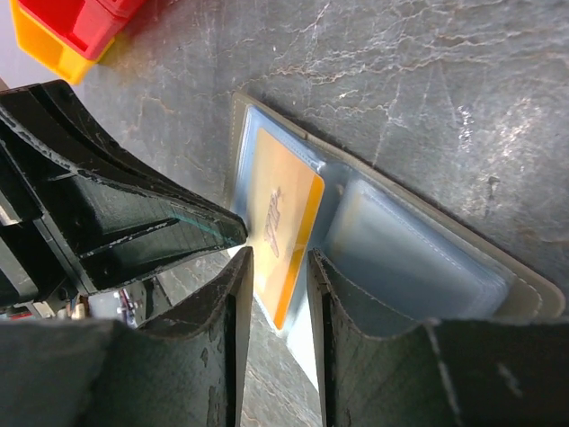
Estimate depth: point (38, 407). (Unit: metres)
That's 0.030 metres.
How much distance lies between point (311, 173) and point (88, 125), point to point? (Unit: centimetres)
Best guess: 12.0 centimetres.
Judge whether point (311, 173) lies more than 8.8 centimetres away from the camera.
yes
